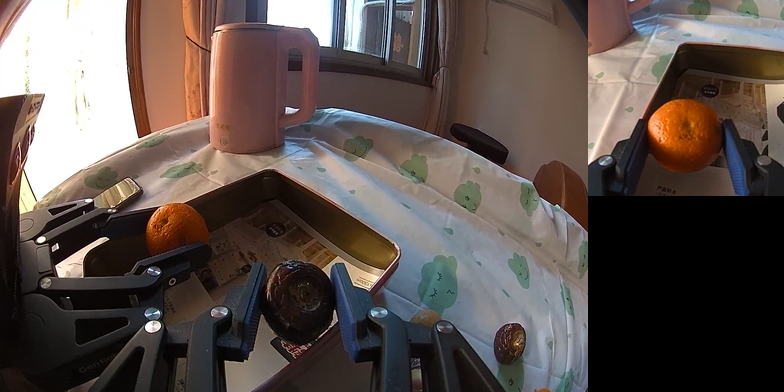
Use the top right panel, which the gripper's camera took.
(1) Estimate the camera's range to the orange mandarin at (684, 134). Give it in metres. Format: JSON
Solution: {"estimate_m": 0.097}
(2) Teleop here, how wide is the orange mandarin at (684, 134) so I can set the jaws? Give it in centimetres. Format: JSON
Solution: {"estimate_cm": 4.1}
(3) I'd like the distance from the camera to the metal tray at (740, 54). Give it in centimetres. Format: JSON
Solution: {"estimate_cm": 19.7}
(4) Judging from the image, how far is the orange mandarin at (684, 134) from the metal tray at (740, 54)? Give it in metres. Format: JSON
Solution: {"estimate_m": 0.128}
